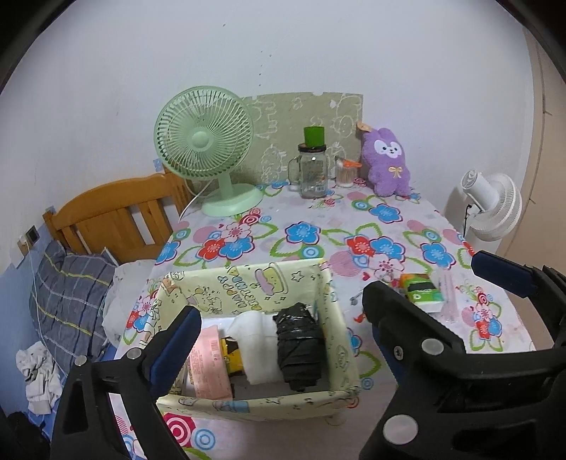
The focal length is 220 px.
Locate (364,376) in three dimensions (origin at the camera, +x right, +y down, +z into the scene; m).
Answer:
(0.095, 0.154, 0.215)

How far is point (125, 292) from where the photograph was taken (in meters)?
0.443

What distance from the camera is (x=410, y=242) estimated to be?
1.302ft

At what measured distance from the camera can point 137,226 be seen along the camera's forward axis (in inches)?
28.59

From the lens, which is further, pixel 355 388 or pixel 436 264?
pixel 436 264

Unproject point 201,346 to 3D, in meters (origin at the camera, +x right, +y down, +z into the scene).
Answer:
(-0.094, 0.112, 0.215)

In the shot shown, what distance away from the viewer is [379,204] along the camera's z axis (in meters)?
0.521

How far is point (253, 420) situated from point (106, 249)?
37.66 inches

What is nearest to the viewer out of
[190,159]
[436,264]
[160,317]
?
[160,317]

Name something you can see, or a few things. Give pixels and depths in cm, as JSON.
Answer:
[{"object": "pink packet", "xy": [209, 364], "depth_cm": 20.1}, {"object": "folded black cloth", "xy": [299, 345], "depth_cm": 20.3}, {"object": "yellow cartoon-print fabric bin", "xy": [247, 293], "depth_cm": 25.8}, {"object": "green tissue pack", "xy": [420, 291], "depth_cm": 25.9}]

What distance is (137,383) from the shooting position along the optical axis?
5.0 centimetres

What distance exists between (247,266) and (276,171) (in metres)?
0.494

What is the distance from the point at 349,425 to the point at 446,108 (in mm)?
908

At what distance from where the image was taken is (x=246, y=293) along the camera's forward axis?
257 mm

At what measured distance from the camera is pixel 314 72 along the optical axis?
46.5 centimetres

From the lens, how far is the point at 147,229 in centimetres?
73.3

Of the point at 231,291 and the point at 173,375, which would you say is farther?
the point at 231,291

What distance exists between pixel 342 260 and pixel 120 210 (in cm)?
79.7
